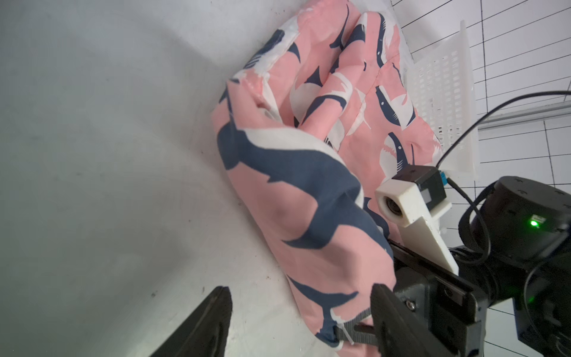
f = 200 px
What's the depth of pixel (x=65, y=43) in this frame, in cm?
8.0 centimetres
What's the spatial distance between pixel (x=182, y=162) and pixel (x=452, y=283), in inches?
8.6 inches
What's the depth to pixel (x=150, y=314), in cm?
9.6 centimetres
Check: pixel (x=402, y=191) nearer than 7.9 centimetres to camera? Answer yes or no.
no
